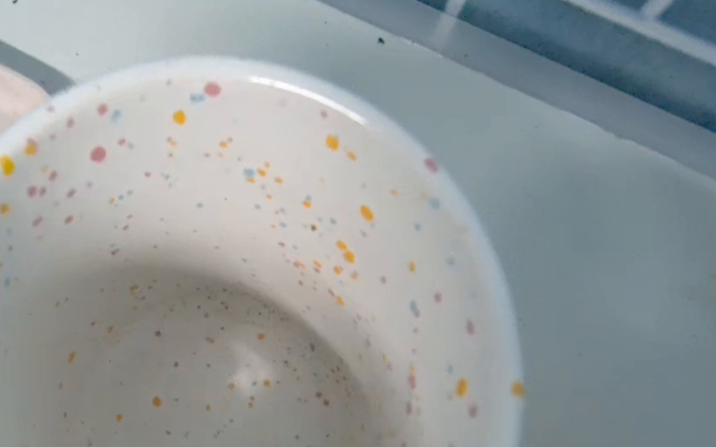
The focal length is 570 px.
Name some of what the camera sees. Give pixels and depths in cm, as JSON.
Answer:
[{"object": "speckled mug", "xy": [206, 382], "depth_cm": 15.5}]

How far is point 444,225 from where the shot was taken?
0.10 meters

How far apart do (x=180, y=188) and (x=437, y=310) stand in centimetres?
5.3

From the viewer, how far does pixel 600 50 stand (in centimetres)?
27.1

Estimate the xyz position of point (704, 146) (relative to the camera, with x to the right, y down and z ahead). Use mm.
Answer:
(123, -23, 266)

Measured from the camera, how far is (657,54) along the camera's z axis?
265 millimetres

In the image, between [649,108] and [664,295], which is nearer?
[664,295]

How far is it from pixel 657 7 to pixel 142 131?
0.21 metres

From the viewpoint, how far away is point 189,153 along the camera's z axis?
107mm

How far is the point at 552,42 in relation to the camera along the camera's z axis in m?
0.28

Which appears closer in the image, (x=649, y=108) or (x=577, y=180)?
(x=577, y=180)

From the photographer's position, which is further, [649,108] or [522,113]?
[649,108]

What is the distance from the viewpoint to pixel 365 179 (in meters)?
0.10

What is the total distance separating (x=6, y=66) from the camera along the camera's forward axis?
0.648 ft

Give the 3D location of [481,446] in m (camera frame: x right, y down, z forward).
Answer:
(0.017, 0.029, 0.083)

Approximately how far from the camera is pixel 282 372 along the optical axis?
6.23 inches

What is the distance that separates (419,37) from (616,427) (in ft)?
0.51

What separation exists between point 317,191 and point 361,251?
0.045 ft
